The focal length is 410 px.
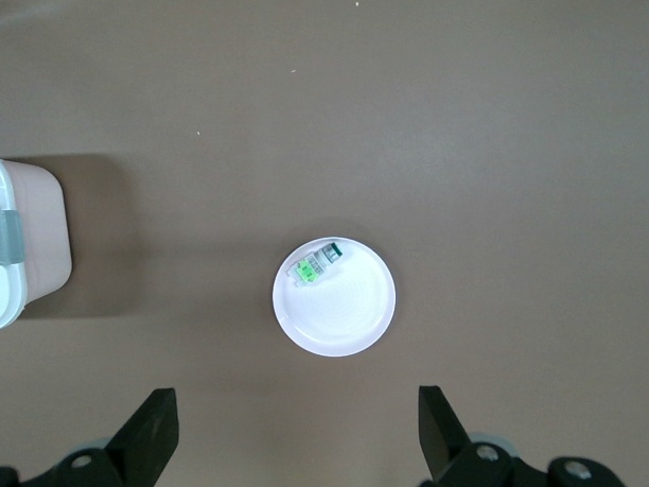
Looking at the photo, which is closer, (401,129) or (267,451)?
(401,129)

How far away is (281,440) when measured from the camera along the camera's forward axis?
67.1 cm

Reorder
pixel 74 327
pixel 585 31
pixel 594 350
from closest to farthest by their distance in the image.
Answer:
pixel 585 31 → pixel 594 350 → pixel 74 327

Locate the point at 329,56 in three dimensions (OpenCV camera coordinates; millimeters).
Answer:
(7, -269, 591)

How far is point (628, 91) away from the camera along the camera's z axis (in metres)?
0.573

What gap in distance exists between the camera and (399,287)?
0.627 meters

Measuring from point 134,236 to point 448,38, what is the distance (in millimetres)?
553

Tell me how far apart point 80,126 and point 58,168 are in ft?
0.241

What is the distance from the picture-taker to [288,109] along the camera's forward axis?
1.981ft

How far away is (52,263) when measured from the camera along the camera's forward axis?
23.03 inches

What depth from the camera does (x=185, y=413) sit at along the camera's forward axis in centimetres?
67.5

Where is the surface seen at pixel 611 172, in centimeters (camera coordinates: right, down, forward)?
(41.5, -10.3, 58.8)

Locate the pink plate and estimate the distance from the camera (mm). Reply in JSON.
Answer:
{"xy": [354, 313], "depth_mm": 633}

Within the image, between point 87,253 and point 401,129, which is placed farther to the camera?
point 87,253

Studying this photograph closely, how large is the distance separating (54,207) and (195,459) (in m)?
0.463

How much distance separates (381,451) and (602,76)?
2.142ft

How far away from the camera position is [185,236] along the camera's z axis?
2.090ft

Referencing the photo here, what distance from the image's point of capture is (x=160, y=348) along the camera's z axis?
0.663 metres
